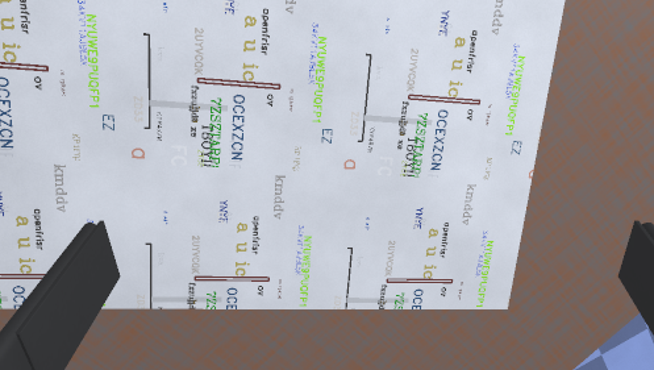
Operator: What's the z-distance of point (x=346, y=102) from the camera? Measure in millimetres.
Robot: 281 mm
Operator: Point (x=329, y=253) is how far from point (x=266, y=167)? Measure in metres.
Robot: 0.062 m
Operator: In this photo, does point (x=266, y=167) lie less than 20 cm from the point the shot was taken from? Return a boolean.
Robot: False
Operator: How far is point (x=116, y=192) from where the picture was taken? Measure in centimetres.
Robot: 28.5 cm
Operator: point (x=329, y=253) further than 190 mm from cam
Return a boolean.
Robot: True
